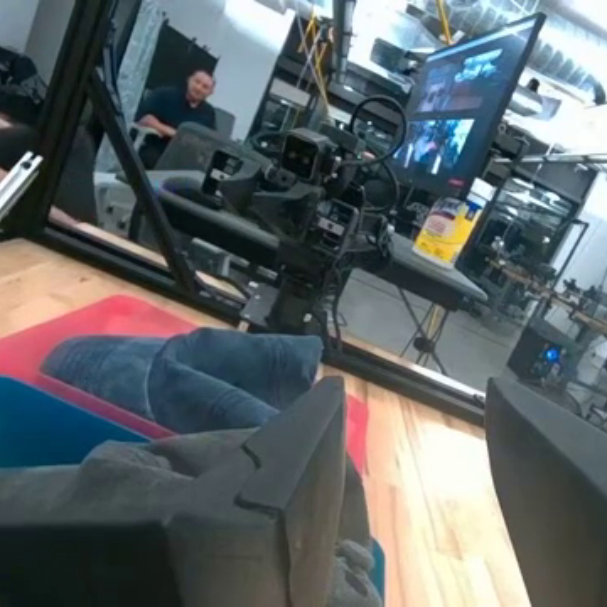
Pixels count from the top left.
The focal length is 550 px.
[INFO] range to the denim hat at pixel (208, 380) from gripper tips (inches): 11.6
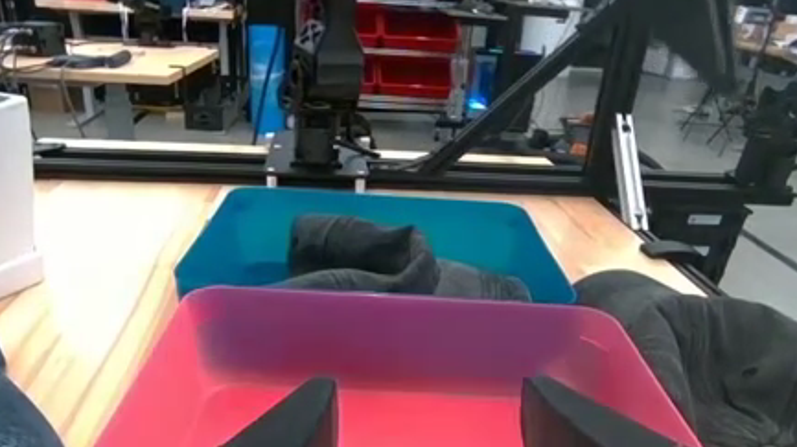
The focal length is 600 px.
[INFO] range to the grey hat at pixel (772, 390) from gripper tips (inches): 14.0
